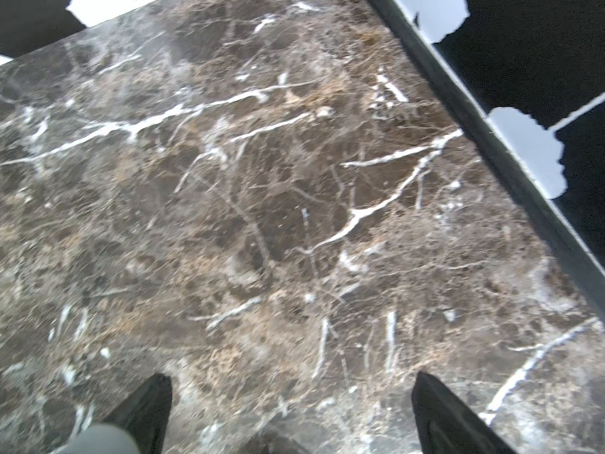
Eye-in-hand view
Operator: Give me the fingertip distance to the pale strip at (94, 444). Say it as you would aloud.
Robot: Six centimetres.
